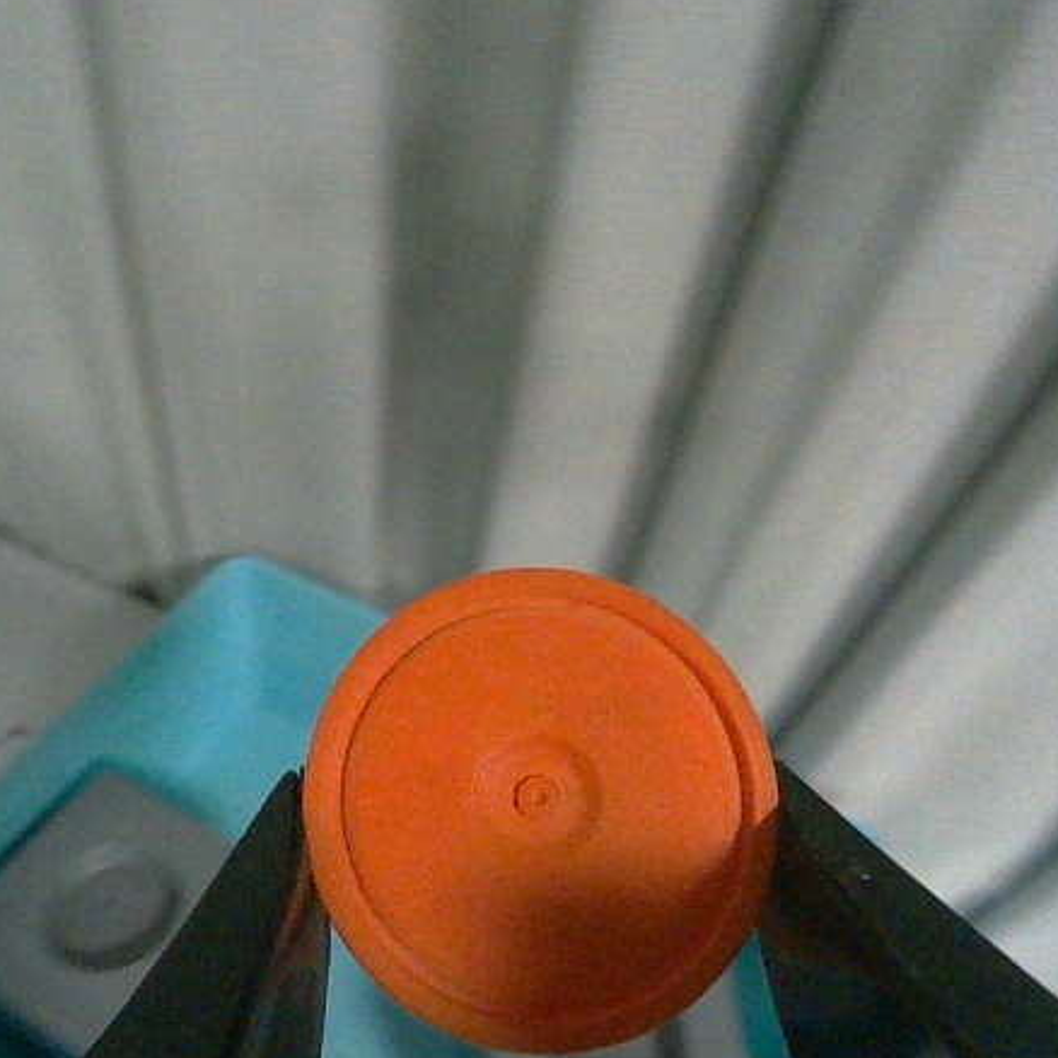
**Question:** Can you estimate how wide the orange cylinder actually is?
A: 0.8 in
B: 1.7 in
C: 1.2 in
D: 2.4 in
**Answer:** B: 1.7 in

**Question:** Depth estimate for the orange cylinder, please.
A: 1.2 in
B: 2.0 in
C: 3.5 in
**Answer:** C: 3.5 in

